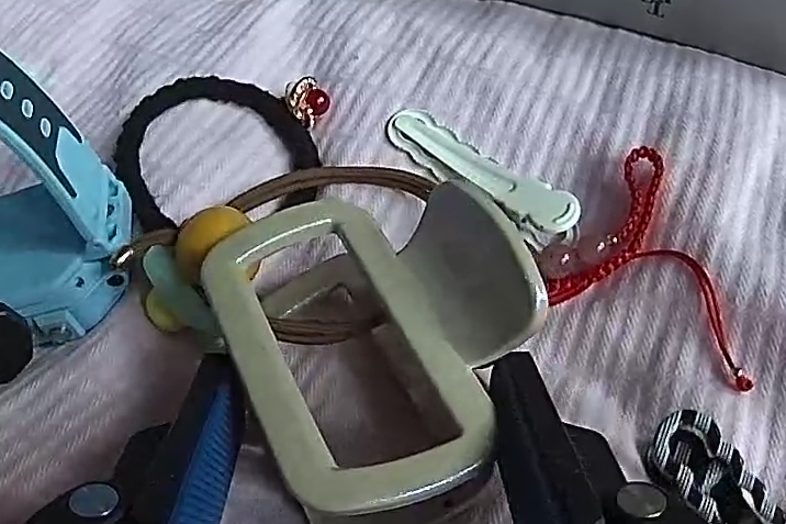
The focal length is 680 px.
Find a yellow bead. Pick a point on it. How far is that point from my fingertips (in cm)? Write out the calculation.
Where the fingertips would meet: at (362, 386), depth ~ 12.9 cm
Yellow bead: at (198, 235), depth ~ 12.6 cm
Ahead = object depth - fingertip depth = 12.6 - 12.9 = -0.3 cm
Right of the fingertips ~ -3.1 cm
Down from the fingertips ~ -3.0 cm
Straight-line distance = sqrt(ahead**2 + right**2 + down**2) = sqrt((-0.3)**2 + (-3.1)**2 + (-3.0)**2) = 4.3 cm
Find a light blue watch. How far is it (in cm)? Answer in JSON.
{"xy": [33, 249], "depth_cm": 13.3}
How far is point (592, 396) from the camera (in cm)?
12.0
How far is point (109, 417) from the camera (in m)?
0.116
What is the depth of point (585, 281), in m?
0.138
